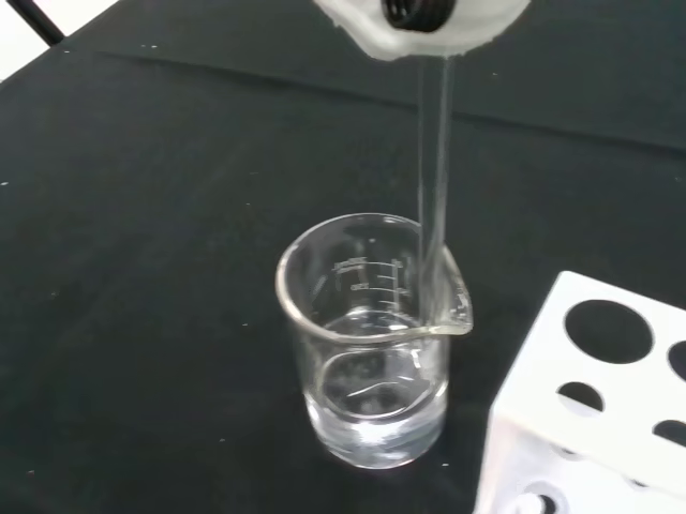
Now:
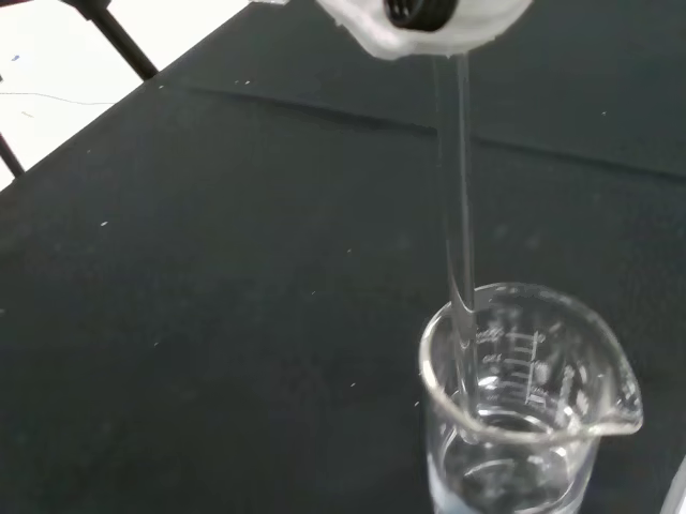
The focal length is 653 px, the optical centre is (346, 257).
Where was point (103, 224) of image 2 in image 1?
[4, 184]
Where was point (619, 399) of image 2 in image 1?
[453, 310]
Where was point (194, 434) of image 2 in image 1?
[88, 377]
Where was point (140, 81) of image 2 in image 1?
[46, 47]
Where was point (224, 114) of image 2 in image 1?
[131, 77]
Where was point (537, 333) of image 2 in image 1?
[394, 260]
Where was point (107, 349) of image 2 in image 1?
[4, 303]
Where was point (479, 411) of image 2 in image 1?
[352, 338]
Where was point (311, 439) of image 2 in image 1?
[202, 376]
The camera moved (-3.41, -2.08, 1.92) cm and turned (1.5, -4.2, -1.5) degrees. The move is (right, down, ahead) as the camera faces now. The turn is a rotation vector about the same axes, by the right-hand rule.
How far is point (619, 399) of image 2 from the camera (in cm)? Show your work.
Same point in image 1: (453, 310)
Lens distortion: small
Without the rotation = (453, 310) rotated by (-1.5, 4.2, 1.5) degrees = (501, 332)
Disparity in x = 501 - 619 = -118 px
Pixels from centre = 501 - 346 = 155 px
Depth = (focal length * move right - pixels from centre * move ahead) / disparity = (653 * (-3.41) - 155 * 1.92) / (-118) = (-2226.73 - 297.6) / (-118) = -2524.33 / (-118) = 21.4 cm
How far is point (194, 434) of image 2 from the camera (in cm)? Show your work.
Same point in image 1: (88, 377)
Lens distortion: small
Without the rotation = (88, 377) rotated by (-1.5, 4.2, 1.5) degrees = (138, 385)
Disparity in x = 138 - 194 = -56 px
Pixels from centre = 138 - 346 = -208 px
Depth = (focal length * move right - pixels from centre * move ahead) / disparity = (653 * (-3.41) - (-208) * 1.92) / (-56) = (-2226.73 - (-399.36)) / (-56) = -1827.37 / (-56) = 32.6 cm
